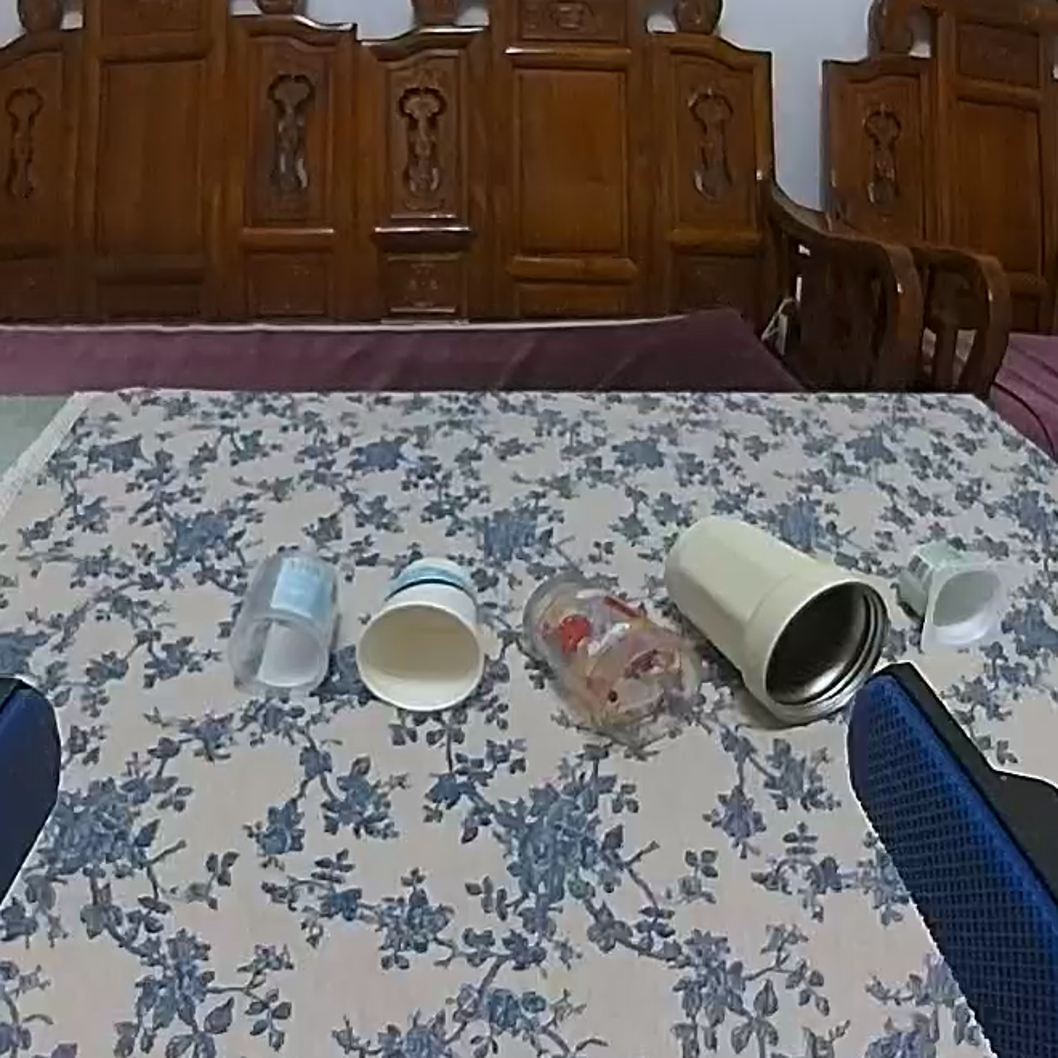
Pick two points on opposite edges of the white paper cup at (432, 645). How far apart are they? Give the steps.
True size ≈ 7.0 cm
Opposite edges: (380, 607), (480, 679)
Size in pixels = √((480 - 380)² + (679 - 607)²) = 123 px
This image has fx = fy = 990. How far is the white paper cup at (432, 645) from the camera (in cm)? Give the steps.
Distance from the camera = focal length · true size / size in pixels = 990 · 7.0 / 123 = 56.3 cm
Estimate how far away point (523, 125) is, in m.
1.594
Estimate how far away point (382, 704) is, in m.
0.548
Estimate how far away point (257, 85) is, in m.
1.585
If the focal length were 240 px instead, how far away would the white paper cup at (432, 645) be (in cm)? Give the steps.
Distance from the camera = focal length · true size / size in pixels = 240 · 7.0 / 123 = 13.7 cm
